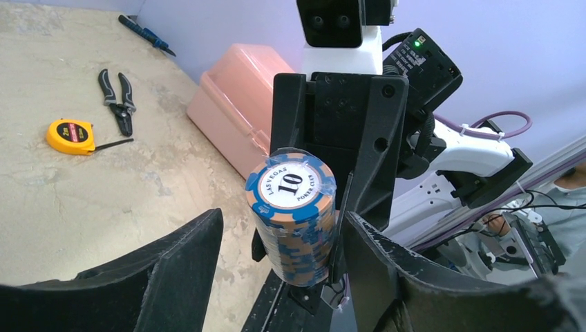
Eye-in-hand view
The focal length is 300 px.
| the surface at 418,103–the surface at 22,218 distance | 46.7 centimetres |
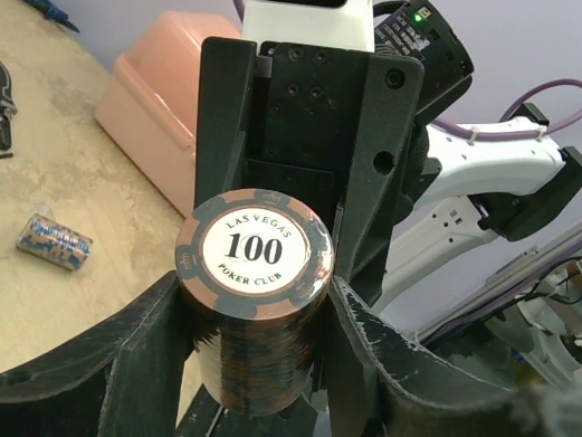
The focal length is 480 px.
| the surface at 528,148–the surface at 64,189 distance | 53.6 centimetres |
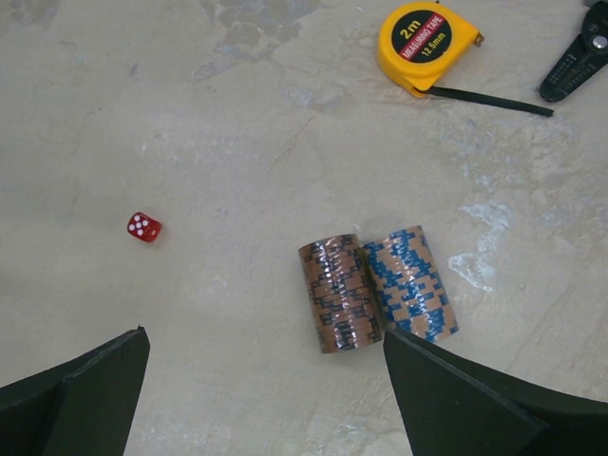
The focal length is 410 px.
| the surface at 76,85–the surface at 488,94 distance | 32.4 centimetres |
